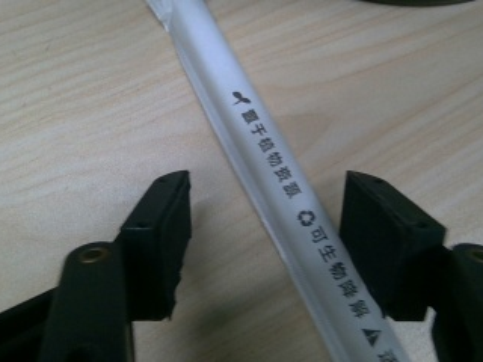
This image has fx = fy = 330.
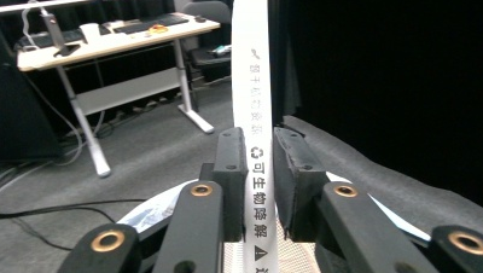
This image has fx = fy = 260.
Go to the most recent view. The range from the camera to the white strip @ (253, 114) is 103 mm.
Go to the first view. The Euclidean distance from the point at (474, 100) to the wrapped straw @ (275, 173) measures 86 mm.
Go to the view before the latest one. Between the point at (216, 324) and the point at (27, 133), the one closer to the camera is the point at (216, 324).
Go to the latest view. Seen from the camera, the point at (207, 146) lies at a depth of 1808 mm.
